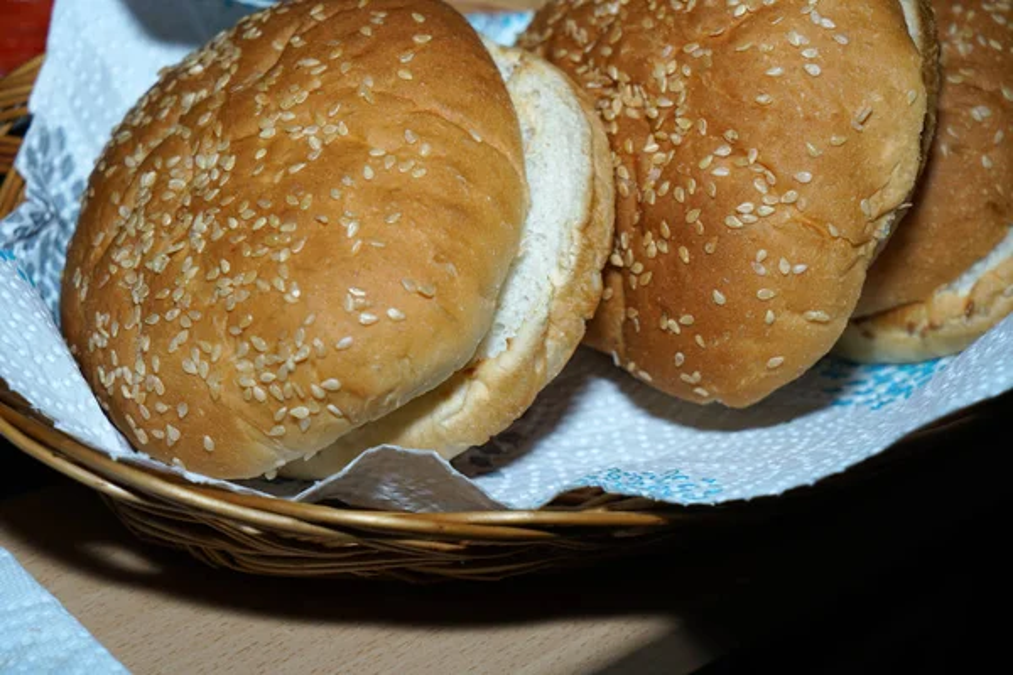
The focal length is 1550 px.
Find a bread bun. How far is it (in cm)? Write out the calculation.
Pixel: (529, 286)
Opposite edges: (441, 454), (593, 113)
Size in the image = √((593 - 441)² + (454 - 113)²) = 373 px
Physical size ≈ 8.2 cm
Distance from the camera = focal length × physical size / size in the image = 1550 × 8.2 / 373 = 34.1 cm
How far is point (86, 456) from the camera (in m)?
0.312
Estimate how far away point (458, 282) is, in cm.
31.7
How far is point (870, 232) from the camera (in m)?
0.327
